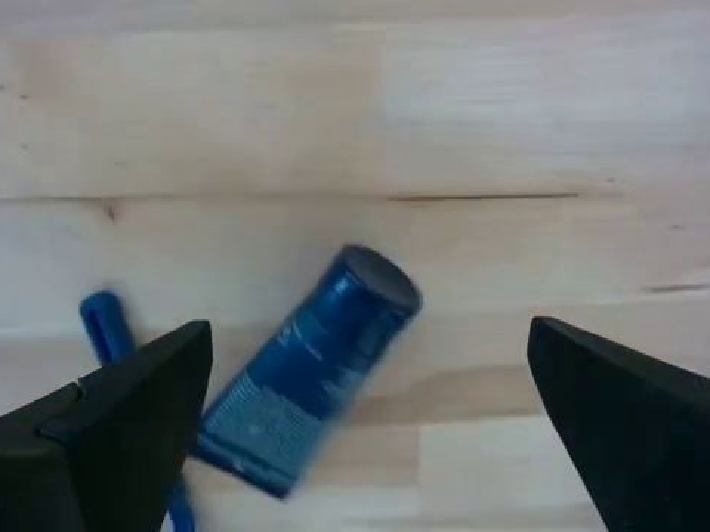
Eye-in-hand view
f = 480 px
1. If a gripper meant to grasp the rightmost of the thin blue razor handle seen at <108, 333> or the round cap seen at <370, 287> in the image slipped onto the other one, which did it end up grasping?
The thin blue razor handle
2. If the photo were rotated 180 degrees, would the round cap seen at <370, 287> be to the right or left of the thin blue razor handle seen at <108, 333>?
Left
